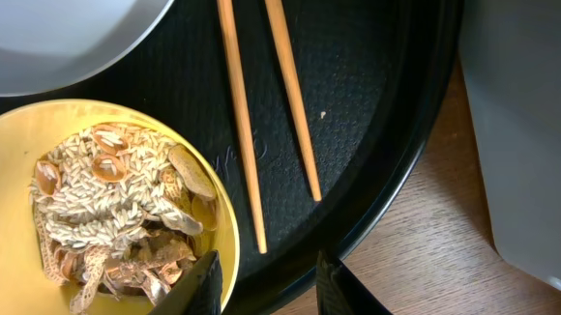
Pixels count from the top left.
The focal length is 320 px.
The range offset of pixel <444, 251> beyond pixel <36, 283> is 1.7 inches.
